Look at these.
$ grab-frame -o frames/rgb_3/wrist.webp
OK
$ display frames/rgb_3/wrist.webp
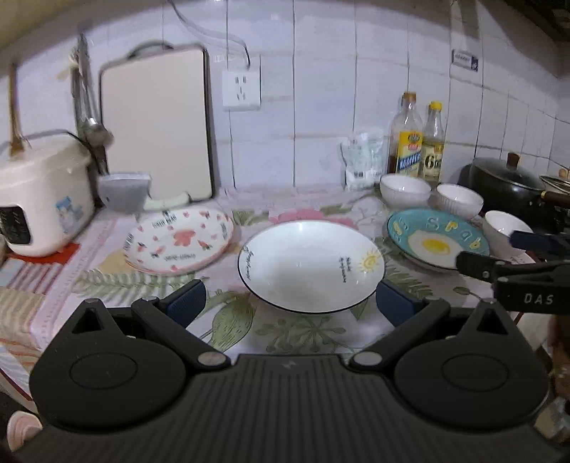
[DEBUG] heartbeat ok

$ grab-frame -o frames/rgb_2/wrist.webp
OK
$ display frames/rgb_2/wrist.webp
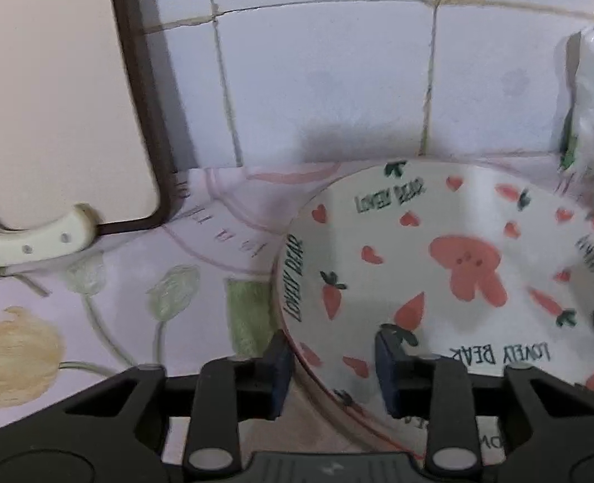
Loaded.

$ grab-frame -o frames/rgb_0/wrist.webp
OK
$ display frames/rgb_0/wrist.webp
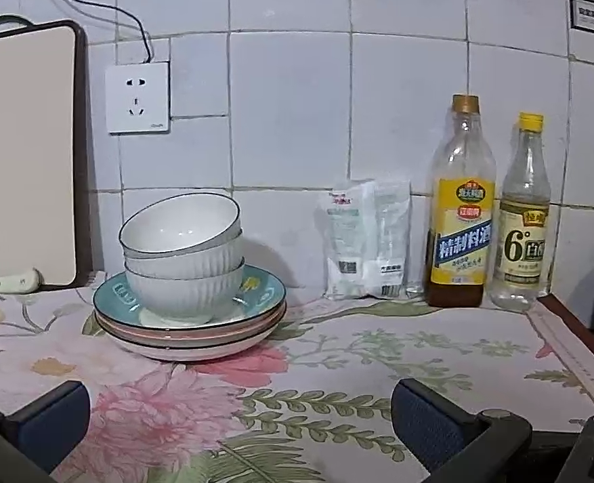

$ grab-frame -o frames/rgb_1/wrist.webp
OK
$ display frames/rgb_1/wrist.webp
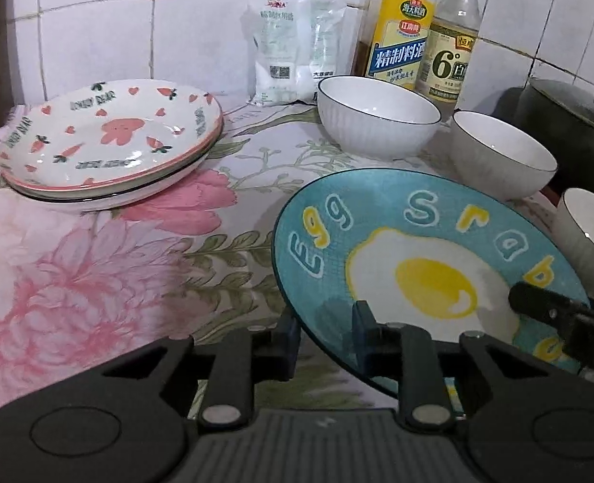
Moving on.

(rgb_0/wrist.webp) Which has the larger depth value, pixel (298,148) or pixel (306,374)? Pixel (298,148)
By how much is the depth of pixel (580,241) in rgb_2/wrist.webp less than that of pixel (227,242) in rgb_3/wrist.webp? 22.5 cm
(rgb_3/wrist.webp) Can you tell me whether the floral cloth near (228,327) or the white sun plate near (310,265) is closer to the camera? The floral cloth
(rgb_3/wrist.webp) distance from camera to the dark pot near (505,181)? 48.2 cm
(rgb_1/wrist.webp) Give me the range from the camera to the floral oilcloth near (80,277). 18.8 cm
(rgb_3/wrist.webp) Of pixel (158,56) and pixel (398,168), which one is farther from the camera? Pixel (398,168)
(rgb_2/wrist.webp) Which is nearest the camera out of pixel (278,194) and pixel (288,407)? Pixel (288,407)
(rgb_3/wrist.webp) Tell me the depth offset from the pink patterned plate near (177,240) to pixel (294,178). 22.4 cm
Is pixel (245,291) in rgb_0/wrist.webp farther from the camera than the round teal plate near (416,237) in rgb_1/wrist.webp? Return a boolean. True
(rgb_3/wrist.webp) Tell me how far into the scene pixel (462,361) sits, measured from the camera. 5.0 cm
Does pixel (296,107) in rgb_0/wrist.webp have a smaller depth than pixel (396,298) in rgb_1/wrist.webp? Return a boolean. False
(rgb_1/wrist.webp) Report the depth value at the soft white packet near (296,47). 36.0 cm
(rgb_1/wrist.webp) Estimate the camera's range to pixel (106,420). 5.5 cm
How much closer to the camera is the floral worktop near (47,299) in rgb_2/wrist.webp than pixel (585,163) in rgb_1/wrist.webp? 8.0 cm
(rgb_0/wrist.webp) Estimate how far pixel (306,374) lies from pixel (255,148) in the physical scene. 31.0 cm
